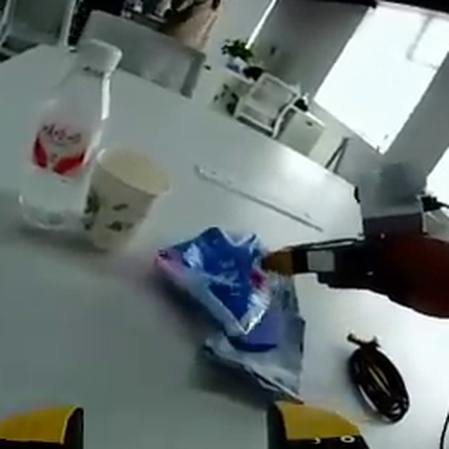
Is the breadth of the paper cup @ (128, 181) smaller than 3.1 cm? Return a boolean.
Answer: false
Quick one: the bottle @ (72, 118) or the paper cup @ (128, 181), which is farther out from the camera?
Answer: the paper cup
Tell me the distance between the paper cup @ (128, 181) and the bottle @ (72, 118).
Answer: 8.2 cm
